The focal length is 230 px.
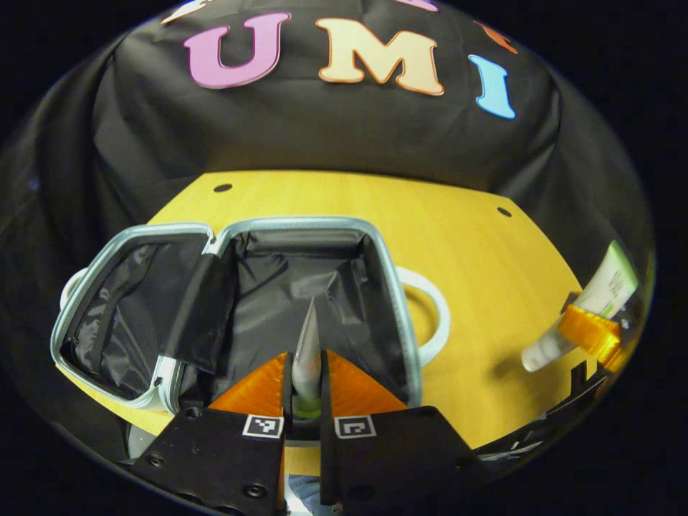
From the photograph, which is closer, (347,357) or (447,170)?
(347,357)

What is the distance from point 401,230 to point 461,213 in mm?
238

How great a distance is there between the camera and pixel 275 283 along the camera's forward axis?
306 mm

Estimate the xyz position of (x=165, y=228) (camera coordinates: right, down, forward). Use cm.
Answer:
(-29.1, -5.9, 29.3)

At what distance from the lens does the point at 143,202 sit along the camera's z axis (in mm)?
571

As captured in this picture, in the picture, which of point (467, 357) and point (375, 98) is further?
point (375, 98)

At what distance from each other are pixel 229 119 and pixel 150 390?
2.220ft

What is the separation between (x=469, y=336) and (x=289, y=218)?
0.323m

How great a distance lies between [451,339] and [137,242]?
537 mm

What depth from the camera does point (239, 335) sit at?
0.239m

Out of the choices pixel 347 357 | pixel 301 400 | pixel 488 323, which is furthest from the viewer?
pixel 488 323

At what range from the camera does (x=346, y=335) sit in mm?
261

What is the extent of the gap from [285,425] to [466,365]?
275mm

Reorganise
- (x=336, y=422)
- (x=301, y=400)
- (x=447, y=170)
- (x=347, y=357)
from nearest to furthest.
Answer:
(x=336, y=422)
(x=301, y=400)
(x=347, y=357)
(x=447, y=170)

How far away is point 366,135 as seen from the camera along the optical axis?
54.8 centimetres

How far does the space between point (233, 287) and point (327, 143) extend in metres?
0.509

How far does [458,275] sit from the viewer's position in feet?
1.217

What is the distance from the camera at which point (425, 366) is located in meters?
0.240

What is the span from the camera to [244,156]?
0.566m

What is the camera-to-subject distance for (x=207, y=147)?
0.515m

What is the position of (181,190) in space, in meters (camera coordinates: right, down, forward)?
(-0.541, -0.271, 0.605)

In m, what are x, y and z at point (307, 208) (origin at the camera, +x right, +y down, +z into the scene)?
(-0.079, -0.125, 0.489)

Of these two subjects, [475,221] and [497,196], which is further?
[497,196]
